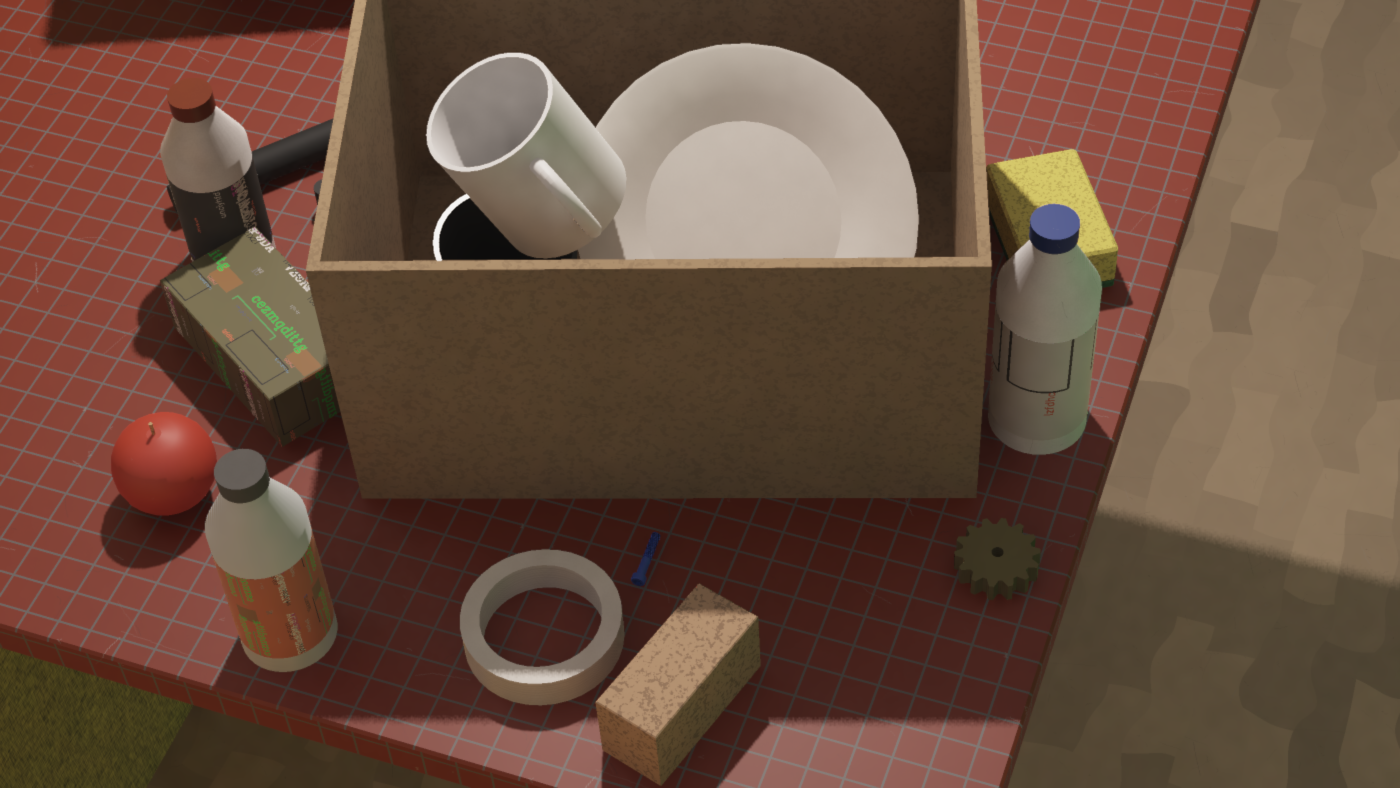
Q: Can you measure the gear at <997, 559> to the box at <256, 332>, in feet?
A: 1.7
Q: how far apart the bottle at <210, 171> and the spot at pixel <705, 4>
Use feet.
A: 1.2
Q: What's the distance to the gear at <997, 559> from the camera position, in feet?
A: 5.1
